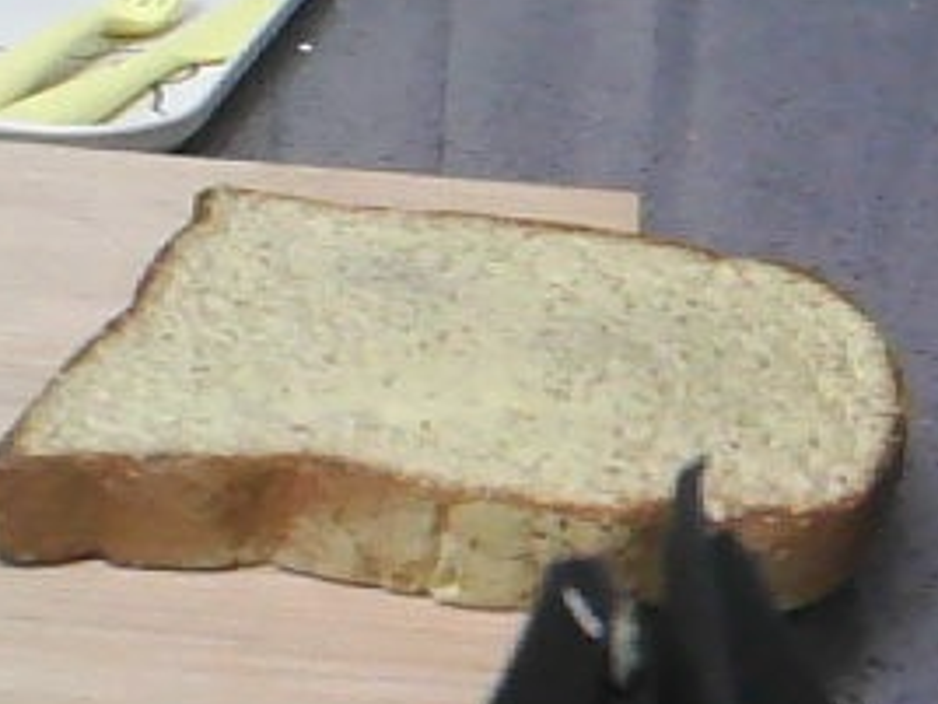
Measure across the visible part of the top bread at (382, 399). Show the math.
Actual size ~ 13.9 cm
Edge pixels: (64, 368), (897, 450)
Size in pixels = sqrt((897 - 64)**2 + (450 - 368)**2) = 837 px
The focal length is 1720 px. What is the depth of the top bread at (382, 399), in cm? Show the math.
Depth = focal length * actual size / size in pixels = 1720 * 13.9 / 837 = 28.6 cm
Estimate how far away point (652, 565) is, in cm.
26.3
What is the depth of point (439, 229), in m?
0.354
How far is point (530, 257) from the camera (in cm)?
34.5
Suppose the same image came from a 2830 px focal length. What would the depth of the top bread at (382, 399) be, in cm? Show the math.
Depth = focal length * actual size / size in pixels = 2830 * 13.9 / 837 = 47.0 cm
